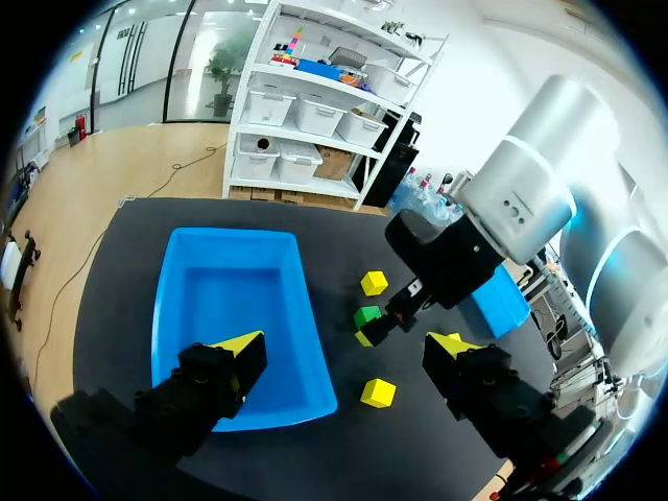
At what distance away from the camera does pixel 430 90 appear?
159.6 centimetres

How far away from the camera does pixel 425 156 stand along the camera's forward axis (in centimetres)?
216.2

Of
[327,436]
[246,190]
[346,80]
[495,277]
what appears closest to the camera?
[327,436]

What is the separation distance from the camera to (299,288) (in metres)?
0.25

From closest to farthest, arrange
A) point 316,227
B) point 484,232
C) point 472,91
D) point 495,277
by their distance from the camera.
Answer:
point 484,232
point 316,227
point 495,277
point 472,91

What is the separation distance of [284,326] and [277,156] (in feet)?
4.39

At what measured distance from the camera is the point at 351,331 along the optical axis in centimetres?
31.1

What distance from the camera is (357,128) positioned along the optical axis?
53.83 inches

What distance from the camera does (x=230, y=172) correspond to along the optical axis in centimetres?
129.7

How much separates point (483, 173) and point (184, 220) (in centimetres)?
42.9

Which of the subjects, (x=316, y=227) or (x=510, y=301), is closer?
(x=316, y=227)

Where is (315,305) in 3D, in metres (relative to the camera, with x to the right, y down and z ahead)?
(-0.042, 0.074, 0.318)

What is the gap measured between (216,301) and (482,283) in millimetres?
312

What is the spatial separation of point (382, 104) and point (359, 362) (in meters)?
1.50

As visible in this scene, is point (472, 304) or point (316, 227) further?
point (472, 304)

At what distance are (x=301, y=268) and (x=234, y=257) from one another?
0.338ft

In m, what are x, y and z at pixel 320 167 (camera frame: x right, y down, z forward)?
(-0.188, -0.709, 1.671)

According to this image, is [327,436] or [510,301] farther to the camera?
[510,301]

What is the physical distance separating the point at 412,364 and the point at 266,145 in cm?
141.8

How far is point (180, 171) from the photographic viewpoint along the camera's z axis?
135.4cm

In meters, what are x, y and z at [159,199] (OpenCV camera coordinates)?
(-0.364, -0.109, 0.308)

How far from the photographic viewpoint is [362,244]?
45.6cm

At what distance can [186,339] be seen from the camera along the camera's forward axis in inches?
7.88
